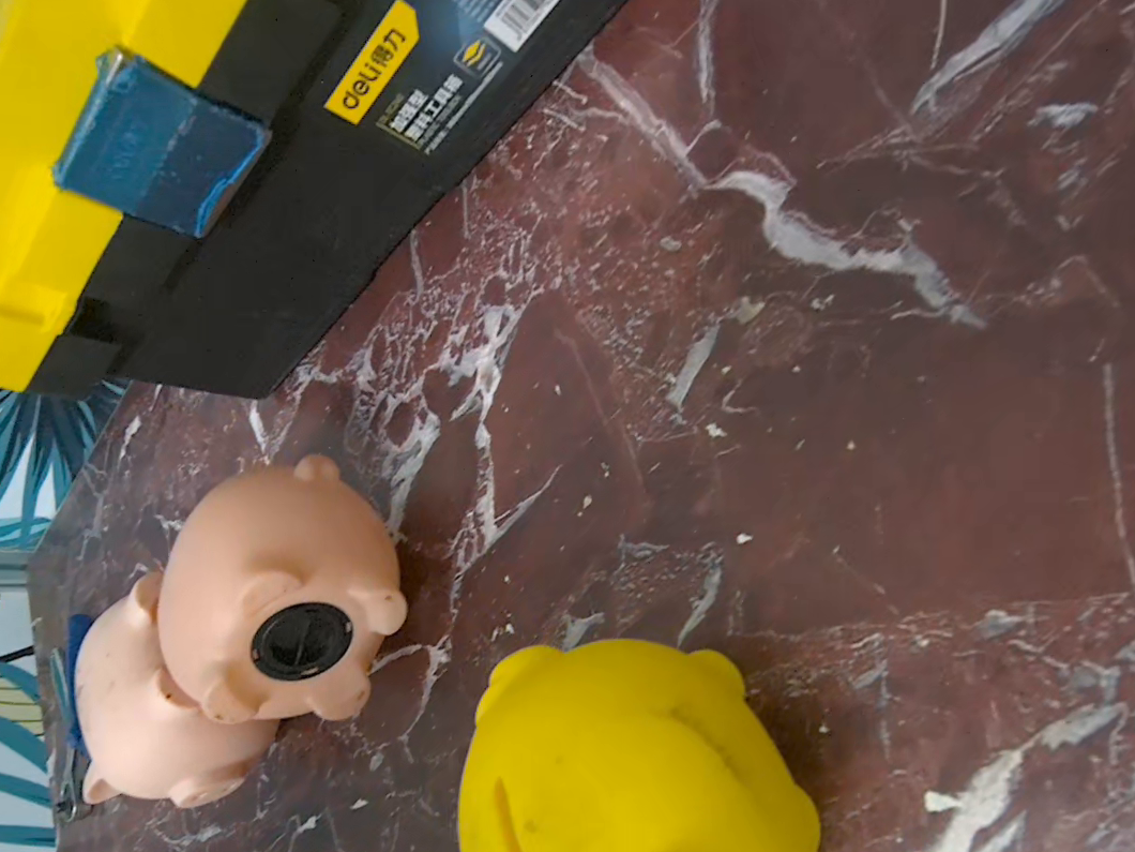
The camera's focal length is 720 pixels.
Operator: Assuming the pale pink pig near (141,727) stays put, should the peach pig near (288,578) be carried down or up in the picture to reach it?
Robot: Down
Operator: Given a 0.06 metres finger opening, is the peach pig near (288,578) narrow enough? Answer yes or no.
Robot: No
